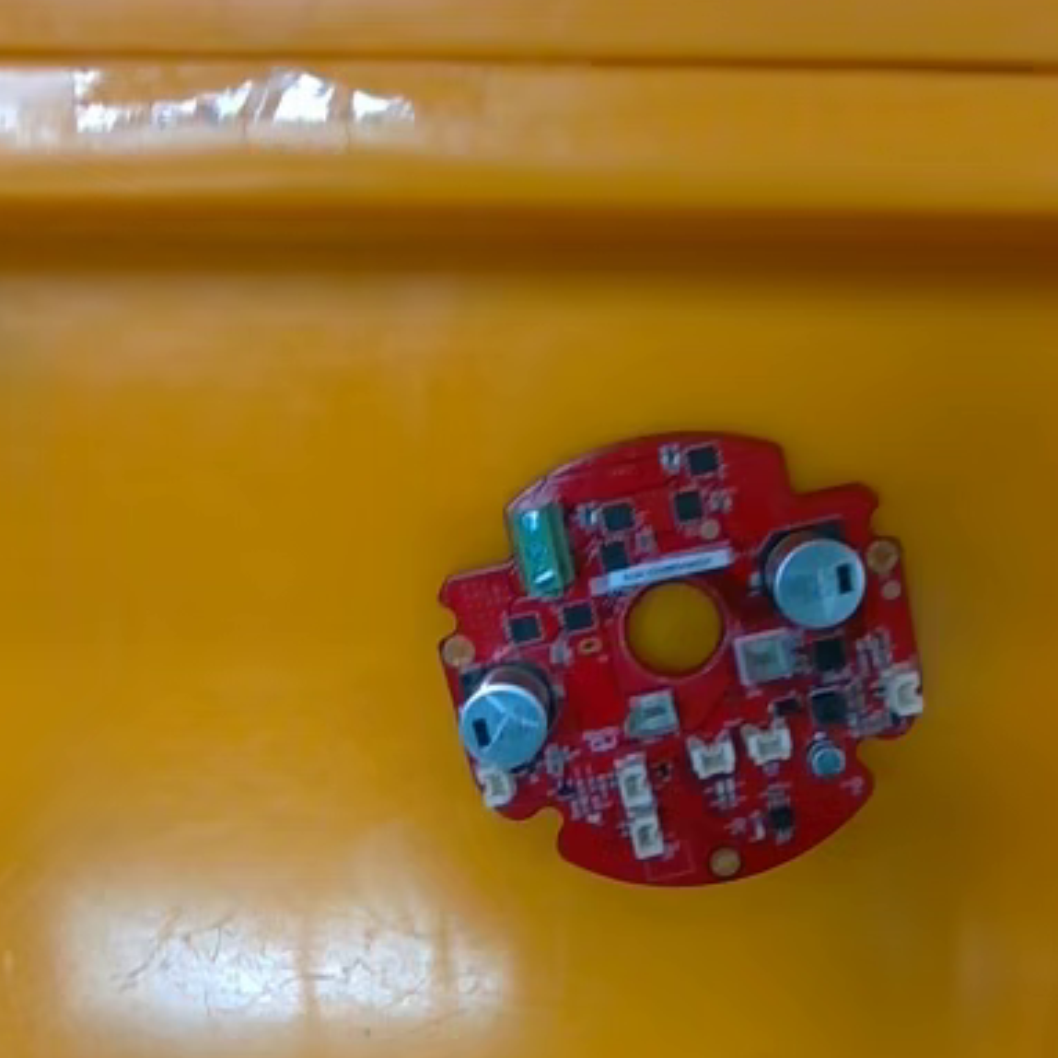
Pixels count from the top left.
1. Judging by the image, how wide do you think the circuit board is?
Around 3.5 inches across.
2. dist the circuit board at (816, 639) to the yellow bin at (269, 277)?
Best guess: 4.8 inches.
